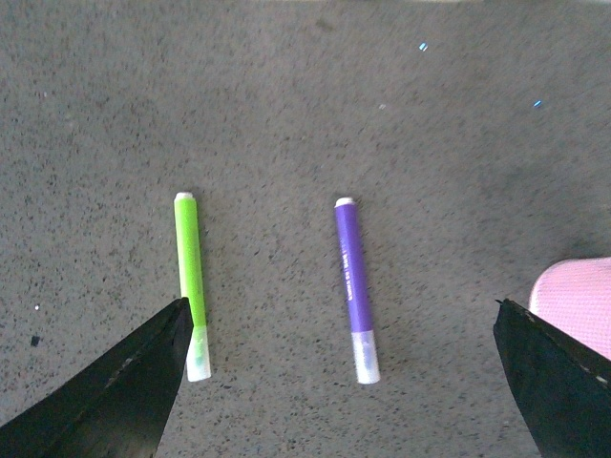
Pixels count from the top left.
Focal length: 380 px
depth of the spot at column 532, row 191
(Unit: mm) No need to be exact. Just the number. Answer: 301
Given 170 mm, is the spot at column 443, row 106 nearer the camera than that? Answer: No
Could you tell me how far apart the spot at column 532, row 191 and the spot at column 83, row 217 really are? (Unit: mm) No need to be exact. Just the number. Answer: 345
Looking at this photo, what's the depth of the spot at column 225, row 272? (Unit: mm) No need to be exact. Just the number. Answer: 277
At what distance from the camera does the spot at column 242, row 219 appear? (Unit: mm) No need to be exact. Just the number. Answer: 285
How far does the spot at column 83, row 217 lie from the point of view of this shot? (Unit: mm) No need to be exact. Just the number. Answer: 279
